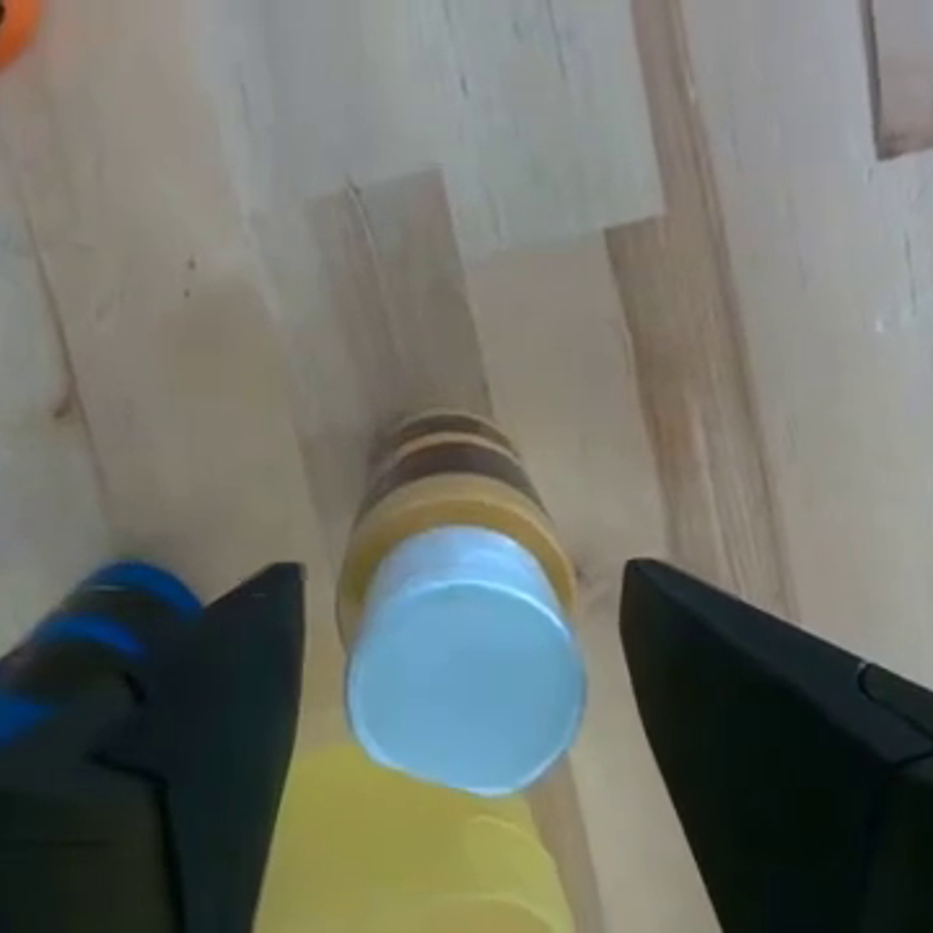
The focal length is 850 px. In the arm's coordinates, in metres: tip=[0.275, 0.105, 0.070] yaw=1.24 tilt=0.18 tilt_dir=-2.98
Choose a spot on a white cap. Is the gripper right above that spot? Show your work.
White cap: at (460, 677)
Going straight down, the gripper lands at: (484, 603)
Gap right in the picture ≈ -0.002 m
Gap up in the picture ≈ -0.001 m
Picture right, in the arm's axes = (cos(yaw), sin(yaw)) = (cos(1.24), sin(1.24)) = (0.325, 0.946)
Picture up, in the arm's axes = (-sin(yaw), cos(yaw)) = (-0.946, 0.325)
Move = gap right × picture right + gap up × picture up = -0.002 × (0.325, 0.946) + (-0.001) × (-0.946, 0.325) = (0.000, -0.002) m
Target = tip + move = (0.275, 0.105) + (0.000, -0.002) = (0.275, 0.103) m
Length of the move = √(0.000² + (-0.002)²) = 0.002 m
Lined up (within 0.02 m)? 0.002 < 0.02, so yes
